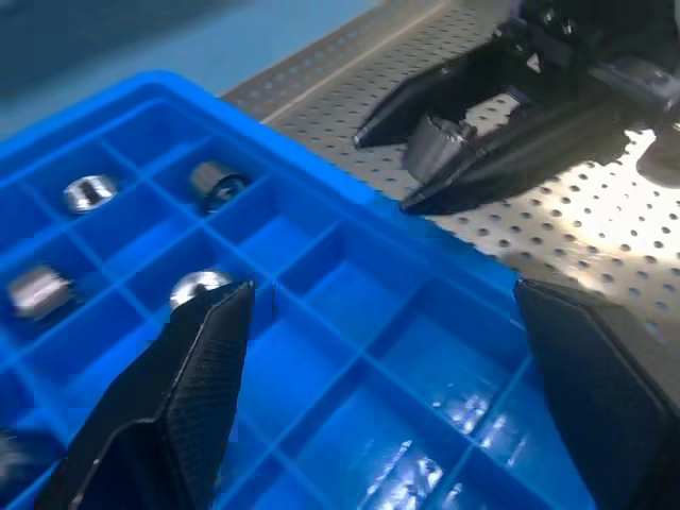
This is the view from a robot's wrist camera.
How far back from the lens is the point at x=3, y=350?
Close to 197 mm.
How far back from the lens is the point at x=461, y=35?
Close to 443 mm.
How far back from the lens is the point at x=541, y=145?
Close to 135 mm.
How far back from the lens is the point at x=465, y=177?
Close to 137 mm.
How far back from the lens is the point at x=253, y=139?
Close to 240 mm.
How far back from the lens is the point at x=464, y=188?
Close to 139 mm.
